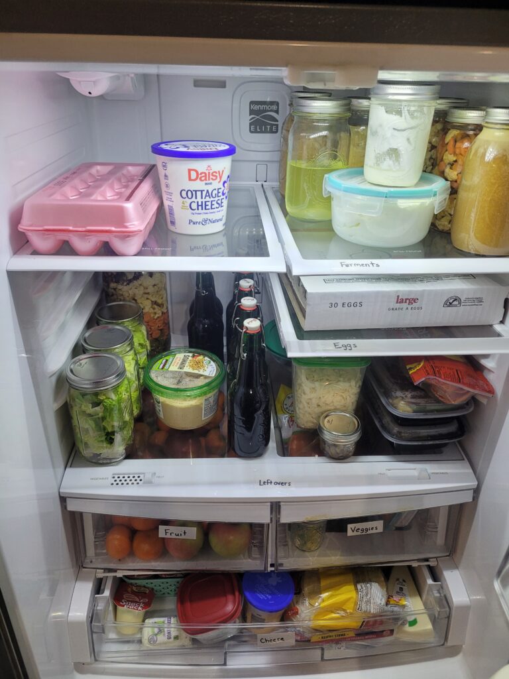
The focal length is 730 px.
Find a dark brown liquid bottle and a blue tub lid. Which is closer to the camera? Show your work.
Dark brown liquid bottle: pixel (250, 397), depth ~ 108.9 cm
Blue tub lid: pixel (366, 188), depth ~ 96.2 cm
Depths: 96.2 < 108.9
Answer: blue tub lid
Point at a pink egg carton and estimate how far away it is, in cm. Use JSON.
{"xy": [93, 209], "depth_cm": 91.6}
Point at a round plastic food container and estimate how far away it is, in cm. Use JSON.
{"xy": [384, 208], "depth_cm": 98.4}
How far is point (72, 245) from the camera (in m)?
0.930
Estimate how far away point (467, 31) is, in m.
0.650
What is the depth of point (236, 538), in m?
1.147
